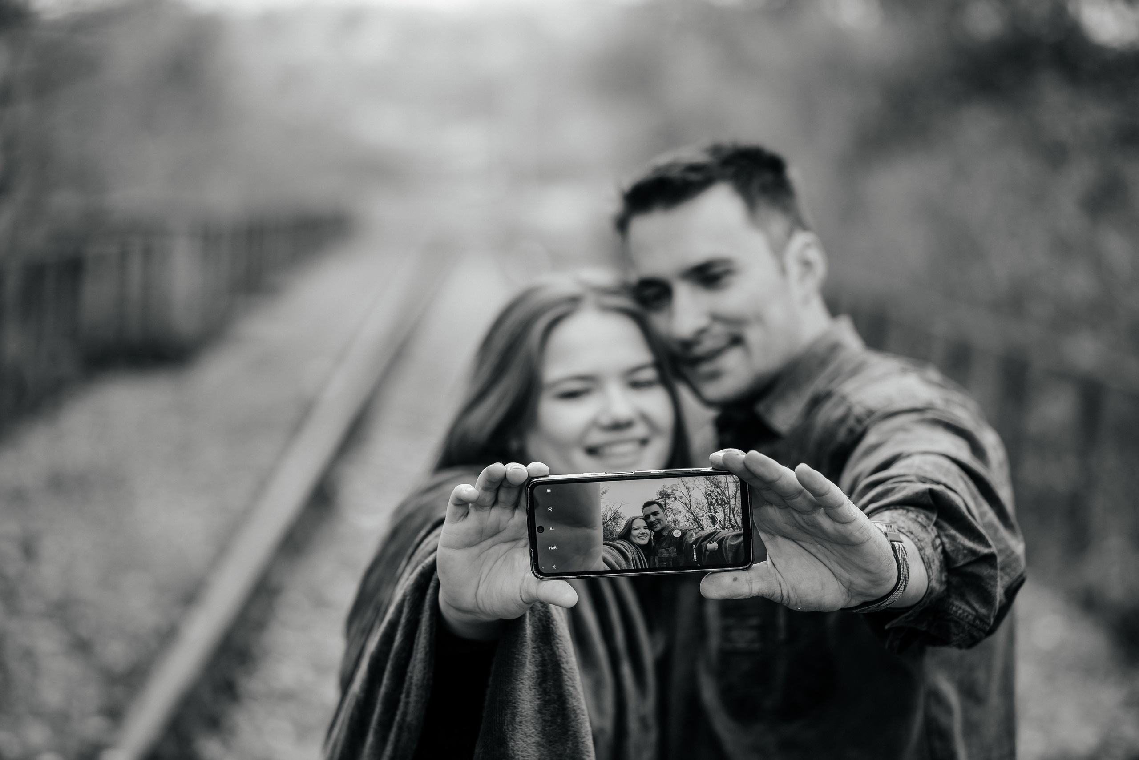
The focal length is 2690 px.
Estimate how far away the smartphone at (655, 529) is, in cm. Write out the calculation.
Edges: (527, 529), (751, 518)
Actual span across the view: about 16.8 cm
Span in pixels = sqrt((751 - 527)^2 + (529 - 518)^2) = 224 px
Distance = focal length * actual span / span in pixels = 2690 * 16.8 / 224 = 201.8 cm
